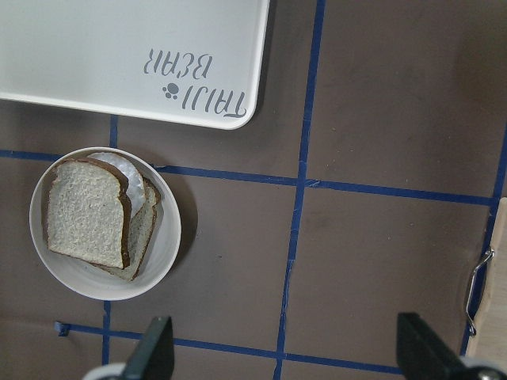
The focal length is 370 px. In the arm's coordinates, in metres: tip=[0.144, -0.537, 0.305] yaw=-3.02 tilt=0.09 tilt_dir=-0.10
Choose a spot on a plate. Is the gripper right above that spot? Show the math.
Plate: at (78, 275)
Spot straight below the gripper: (285, 212)
Error right in the picture ~ -0.280 m
Error up in the picture ~ -0.082 m
Picture right, in the arm's axes = (cos(yaw), sin(yaw)) = (cos(-3.02), sin(-3.02)) = (-0.993, -0.121)
Picture up, in the arm's axes = (-sin(yaw), cos(yaw)) = (0.121, -0.993)
Move = error right * picture right + error up * picture up = -0.280 * (-0.993, -0.121) + (-0.082) * (0.121, -0.993) = (0.268, 0.115) m
Target = tip + move = (0.144, -0.537) + (0.268, 0.115) = (0.412, -0.422) m
Distance to move = sqrt(0.268**2 + 0.115**2) = 0.292 m
Lined up (within 0.02 m)? 0.292 >= 0.02, so no
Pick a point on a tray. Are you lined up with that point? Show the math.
Tray: at (177, 61)
Spot straight below the gripper: (285, 212)
Error right in the picture ~ -0.131 m
Error up in the picture ~ 0.190 m
Picture right, in the arm's axes = (cos(yaw), sin(yaw)) = (cos(-3.02), sin(-3.02)) = (-0.993, -0.121)
Picture up, in the arm's axes = (-sin(yaw), cos(yaw)) = (0.121, -0.993)
Move = error right * picture right + error up * picture up = -0.131 * (-0.993, -0.121) + 0.190 * (0.121, -0.993) = (0.153, -0.173) m
Target = tip + move = (0.144, -0.537) + (0.153, -0.173) = (0.297, -0.710) m
Distance to move = sqrt(0.153**2 + (-0.173)**2) = 0.231 m
Lined up (within 0.02 m)? 0.231 >= 0.02, so no
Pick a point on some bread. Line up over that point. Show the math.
Bread: at (89, 207)
Spot straight below the gripper: (285, 212)
Error right in the picture ~ -0.238 m
Error up in the picture ~ 0.015 m
Picture right, in the arm's axes = (cos(yaw), sin(yaw)) = (cos(-3.02), sin(-3.02)) = (-0.993, -0.121)
Picture up, in the arm's axes = (-sin(yaw), cos(yaw)) = (0.121, -0.993)
Move = error right * picture right + error up * picture up = -0.238 * (-0.993, -0.121) + 0.015 * (0.121, -0.993) = (0.238, 0.014) m
Target = tip + move = (0.144, -0.537) + (0.238, 0.014) = (0.382, -0.523) m
Distance to move = sqrt(0.238**2 + 0.014**2) = 0.238 m
Lined up before moving (within 0.02 m)? 0.238 >= 0.02, so no
